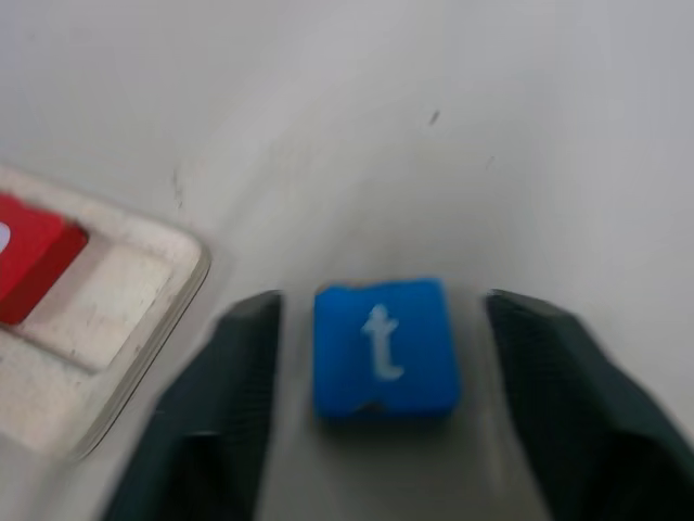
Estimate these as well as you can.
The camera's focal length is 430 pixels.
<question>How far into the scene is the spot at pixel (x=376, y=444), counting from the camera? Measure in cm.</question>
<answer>8.8cm</answer>
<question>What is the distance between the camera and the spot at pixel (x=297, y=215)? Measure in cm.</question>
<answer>11.9cm</answer>
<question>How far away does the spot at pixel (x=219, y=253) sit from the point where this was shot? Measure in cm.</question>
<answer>11.3cm</answer>
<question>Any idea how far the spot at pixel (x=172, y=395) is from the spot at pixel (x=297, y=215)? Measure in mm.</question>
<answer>63mm</answer>
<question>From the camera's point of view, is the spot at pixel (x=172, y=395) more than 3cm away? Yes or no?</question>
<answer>yes</answer>
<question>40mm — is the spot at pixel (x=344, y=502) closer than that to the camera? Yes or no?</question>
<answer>no</answer>
